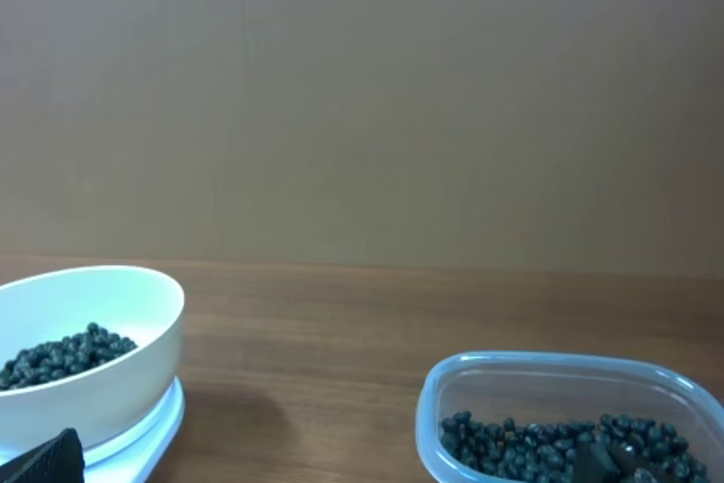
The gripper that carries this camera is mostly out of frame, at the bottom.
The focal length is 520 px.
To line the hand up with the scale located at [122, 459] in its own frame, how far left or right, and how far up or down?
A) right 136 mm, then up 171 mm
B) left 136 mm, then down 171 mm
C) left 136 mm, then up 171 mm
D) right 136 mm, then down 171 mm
B

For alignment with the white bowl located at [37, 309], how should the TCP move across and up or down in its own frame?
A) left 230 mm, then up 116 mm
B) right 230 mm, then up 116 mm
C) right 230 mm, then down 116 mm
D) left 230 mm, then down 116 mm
D

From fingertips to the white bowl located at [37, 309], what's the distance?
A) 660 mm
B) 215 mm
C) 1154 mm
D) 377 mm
D

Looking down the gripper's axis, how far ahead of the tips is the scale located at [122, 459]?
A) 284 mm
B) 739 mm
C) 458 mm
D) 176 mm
D

